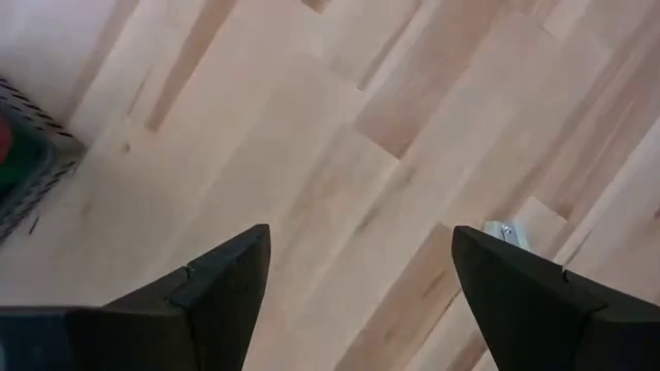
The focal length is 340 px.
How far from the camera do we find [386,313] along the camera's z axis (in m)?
0.229

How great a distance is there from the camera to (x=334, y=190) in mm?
213

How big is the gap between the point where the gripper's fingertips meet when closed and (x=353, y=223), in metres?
0.108

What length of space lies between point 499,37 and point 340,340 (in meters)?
0.224

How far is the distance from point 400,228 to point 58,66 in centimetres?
22.5

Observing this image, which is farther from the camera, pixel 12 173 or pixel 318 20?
pixel 318 20

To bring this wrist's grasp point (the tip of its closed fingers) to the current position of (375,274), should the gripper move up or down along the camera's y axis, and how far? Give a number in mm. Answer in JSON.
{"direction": "down", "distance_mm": 39}

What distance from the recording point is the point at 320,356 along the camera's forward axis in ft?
0.754

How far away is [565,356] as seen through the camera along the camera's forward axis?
0.062 m

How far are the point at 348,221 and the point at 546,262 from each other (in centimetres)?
14.5

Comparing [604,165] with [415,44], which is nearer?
[415,44]

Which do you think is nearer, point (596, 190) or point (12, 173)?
point (12, 173)

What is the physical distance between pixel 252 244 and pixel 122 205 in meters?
0.157

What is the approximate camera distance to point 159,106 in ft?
0.643

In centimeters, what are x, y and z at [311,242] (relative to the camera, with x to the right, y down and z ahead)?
(-1.3, 3.5, 21.7)

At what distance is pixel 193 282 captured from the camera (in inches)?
2.64

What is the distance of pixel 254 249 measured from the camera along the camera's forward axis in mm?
89

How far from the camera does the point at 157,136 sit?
198 mm

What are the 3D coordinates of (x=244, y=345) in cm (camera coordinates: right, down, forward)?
(-2.3, 4.1, 8.7)

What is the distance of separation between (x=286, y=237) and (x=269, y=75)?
0.330ft

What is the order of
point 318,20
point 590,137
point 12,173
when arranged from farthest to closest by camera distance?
1. point 590,137
2. point 318,20
3. point 12,173

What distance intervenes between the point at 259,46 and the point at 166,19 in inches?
2.13

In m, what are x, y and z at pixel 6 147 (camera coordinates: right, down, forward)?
(-0.150, -0.019, 0.152)

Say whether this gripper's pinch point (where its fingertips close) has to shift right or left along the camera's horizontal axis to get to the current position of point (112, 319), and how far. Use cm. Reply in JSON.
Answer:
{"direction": "left", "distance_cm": 3.7}

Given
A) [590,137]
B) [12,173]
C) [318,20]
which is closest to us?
[12,173]

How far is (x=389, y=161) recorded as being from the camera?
0.213 meters

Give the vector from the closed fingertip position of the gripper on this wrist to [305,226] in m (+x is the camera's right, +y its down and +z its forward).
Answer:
(-0.027, 0.005, 0.105)
